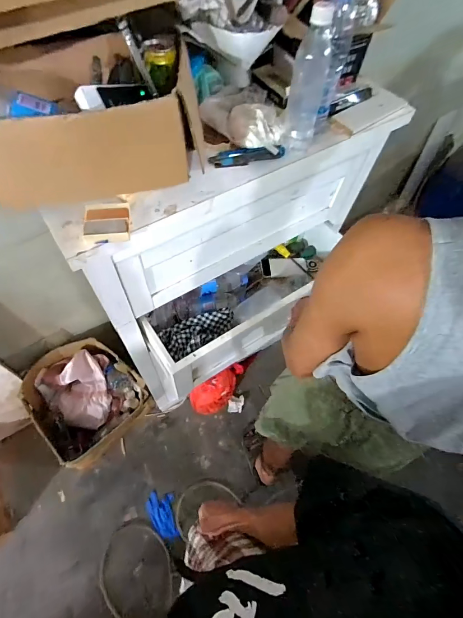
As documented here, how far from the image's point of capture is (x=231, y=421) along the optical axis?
155.4 cm

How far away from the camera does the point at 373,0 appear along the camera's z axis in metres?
0.63

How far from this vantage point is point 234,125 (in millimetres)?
589

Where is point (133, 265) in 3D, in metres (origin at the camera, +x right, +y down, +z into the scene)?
(-0.191, -0.082, 0.613)

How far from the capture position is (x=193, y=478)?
4.650 ft

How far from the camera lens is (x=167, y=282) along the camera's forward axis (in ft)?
2.44

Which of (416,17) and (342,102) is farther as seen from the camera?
(416,17)

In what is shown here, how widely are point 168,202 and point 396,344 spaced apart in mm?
413

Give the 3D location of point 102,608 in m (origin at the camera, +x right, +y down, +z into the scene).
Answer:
(-0.496, 1.151, 1.149)

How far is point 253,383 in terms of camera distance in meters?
1.58

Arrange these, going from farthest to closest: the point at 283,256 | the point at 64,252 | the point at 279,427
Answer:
the point at 283,256, the point at 279,427, the point at 64,252

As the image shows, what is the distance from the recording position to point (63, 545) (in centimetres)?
121.9

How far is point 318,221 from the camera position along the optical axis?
96.5 cm

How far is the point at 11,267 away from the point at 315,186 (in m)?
0.93

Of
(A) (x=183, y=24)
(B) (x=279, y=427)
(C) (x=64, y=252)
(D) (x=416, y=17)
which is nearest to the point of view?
(C) (x=64, y=252)

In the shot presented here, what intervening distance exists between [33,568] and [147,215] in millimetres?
1478

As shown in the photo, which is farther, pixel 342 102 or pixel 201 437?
pixel 201 437

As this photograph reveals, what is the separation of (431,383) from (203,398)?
1.29 meters

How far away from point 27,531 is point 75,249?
4.538 ft

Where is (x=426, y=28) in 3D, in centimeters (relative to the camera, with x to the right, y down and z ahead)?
(75.5, -109.0, 135.1)

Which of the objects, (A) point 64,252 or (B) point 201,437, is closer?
(A) point 64,252

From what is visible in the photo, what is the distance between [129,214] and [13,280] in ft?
2.43

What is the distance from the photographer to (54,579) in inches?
45.89
